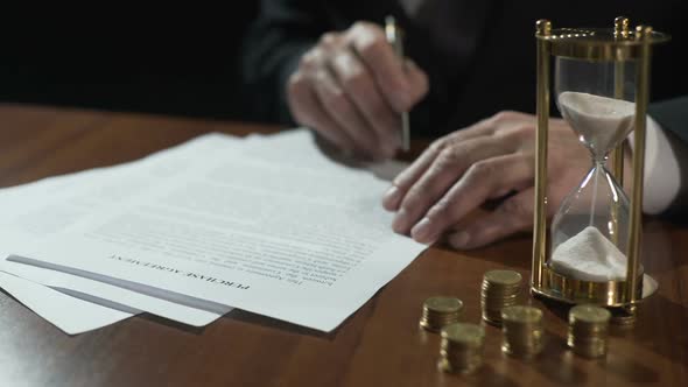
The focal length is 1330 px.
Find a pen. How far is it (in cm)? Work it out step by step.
Position in the image: (399, 50)
Edge pixels: (392, 16), (407, 149)
Span in the image = √((407 - 392)² + (149 - 16)²) = 134 px
True span ≈ 11.3 cm
Distance = focal length × true span / span in the image = 1330 × 11.3 / 134 = 112.2 cm
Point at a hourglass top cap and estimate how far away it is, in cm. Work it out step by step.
Position in the image: (599, 40)
Edge pixels: (535, 36), (668, 40)
Span in the image = √((668 - 535)² + (40 - 36)²) = 133 px
True span ≈ 7.1 cm
Distance = focal length × true span / span in the image = 1330 × 7.1 / 133 = 71.0 cm
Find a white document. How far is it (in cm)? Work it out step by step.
Position in the image: (245, 236)
Edge pixels: (18, 250), (423, 246)
Span in the image = √((423 - 18)² + (250 - 246)²) = 405 px
True span ≈ 26.3 cm
Distance = focal length × true span / span in the image = 1330 × 26.3 / 405 = 86.4 cm
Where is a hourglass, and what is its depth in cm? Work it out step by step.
Position in the image: (599, 195)
Edge pixels: (590, 302), (597, 29)
Span in the image = √((597 - 590)² + (302 - 29)²) = 273 px
True span ≈ 15.1 cm
Distance = focal length × true span / span in the image = 1330 × 15.1 / 273 = 73.6 cm
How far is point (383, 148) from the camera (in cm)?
108.7
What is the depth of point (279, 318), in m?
0.737
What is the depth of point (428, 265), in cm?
82.0
